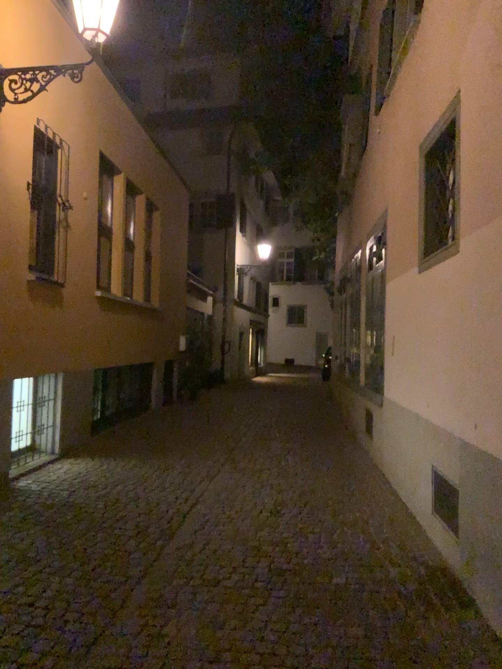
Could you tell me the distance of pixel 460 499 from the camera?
3.55 meters

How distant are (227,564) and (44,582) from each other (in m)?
1.15

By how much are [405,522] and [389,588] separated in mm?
1265

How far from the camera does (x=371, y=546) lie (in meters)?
4.07

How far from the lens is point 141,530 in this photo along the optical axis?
4.34m

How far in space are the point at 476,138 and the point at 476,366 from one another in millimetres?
1393

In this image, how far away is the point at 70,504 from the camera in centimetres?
481

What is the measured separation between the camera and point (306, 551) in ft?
13.0

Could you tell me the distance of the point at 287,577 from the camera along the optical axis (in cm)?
355

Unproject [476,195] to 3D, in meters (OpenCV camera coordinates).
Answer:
(1.38, -0.80, 3.41)

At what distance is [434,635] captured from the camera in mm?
2863

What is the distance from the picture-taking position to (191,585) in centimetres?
343

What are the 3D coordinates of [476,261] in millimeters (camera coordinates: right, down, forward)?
(1338, -390, 3316)

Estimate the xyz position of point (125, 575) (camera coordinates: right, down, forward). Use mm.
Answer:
(-790, 1574, 3555)

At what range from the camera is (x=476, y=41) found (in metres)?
3.40
